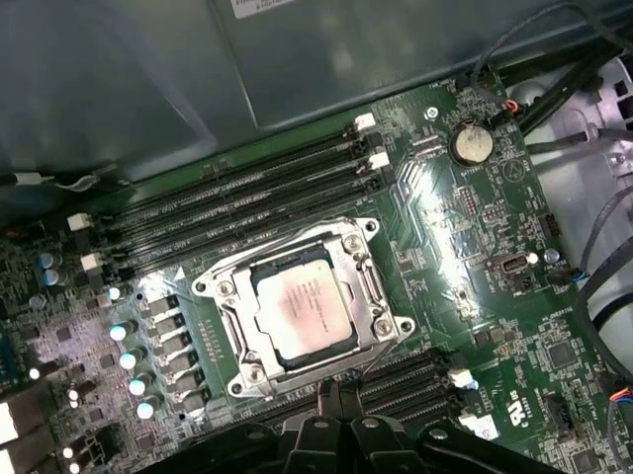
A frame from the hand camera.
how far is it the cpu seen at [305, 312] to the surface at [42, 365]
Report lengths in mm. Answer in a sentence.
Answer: As the crow flies, the cpu seen at [305, 312] to the surface at [42, 365] is 135 mm.
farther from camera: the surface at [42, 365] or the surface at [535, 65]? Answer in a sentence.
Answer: Between the surface at [42, 365] and the surface at [535, 65], the one lying at greater depth is the surface at [535, 65].
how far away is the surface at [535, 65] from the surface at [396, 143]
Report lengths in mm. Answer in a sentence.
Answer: The segment joining the surface at [396, 143] and the surface at [535, 65] has a length of 104 mm.
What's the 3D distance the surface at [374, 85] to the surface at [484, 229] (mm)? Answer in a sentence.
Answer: As the crow flies, the surface at [374, 85] to the surface at [484, 229] is 97 mm.
